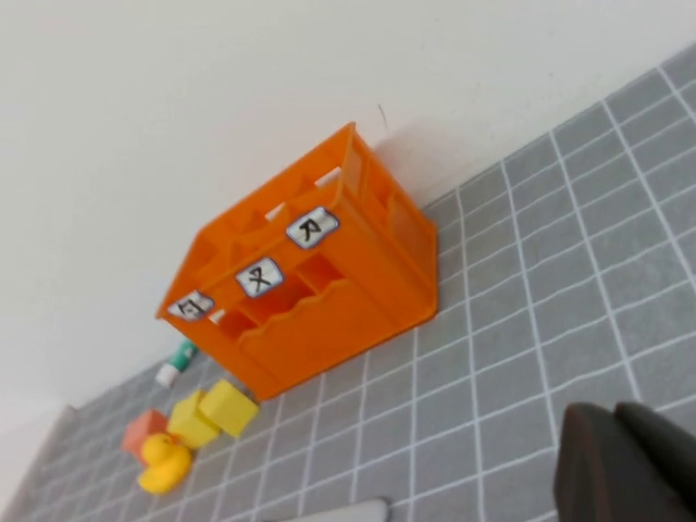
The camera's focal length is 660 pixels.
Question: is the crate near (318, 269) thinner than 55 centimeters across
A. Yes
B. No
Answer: A

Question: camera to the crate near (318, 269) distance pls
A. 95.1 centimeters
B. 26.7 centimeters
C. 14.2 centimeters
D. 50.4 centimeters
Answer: D

